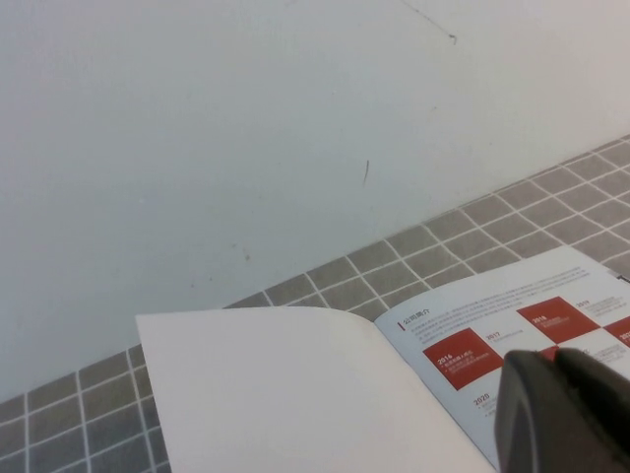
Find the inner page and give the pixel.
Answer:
[491,326]

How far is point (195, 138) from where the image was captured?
0.487 m

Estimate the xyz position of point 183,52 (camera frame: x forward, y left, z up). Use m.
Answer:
(0.452, 0.096, 0.144)

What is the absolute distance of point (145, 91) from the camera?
451 mm

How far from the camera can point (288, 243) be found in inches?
22.87

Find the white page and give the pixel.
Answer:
[284,393]

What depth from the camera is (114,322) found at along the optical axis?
0.533 metres

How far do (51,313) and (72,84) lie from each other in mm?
194

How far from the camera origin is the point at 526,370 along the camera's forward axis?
3.95 inches

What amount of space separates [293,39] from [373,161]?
0.147 metres

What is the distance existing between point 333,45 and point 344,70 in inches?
0.96

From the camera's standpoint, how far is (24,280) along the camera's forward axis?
1.570 ft

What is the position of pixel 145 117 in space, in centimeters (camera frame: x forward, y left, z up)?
(46.1, 12.8, 9.7)

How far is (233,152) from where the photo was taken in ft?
1.666

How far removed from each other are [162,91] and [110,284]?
0.566 ft

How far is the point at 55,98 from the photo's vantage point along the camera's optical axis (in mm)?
426
